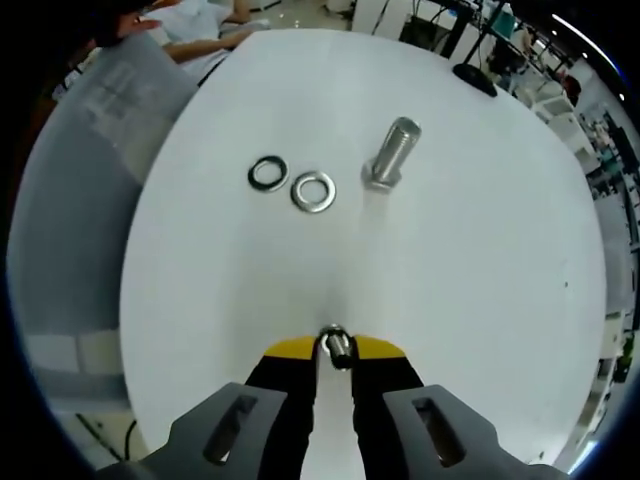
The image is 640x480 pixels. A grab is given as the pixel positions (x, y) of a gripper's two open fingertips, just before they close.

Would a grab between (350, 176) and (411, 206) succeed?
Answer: No

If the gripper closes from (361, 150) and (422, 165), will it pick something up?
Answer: Yes

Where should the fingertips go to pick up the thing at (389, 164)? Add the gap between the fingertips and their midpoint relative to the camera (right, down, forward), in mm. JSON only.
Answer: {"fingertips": [[375, 134], [410, 177]], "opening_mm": 42, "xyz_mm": [46, -63, 134]}

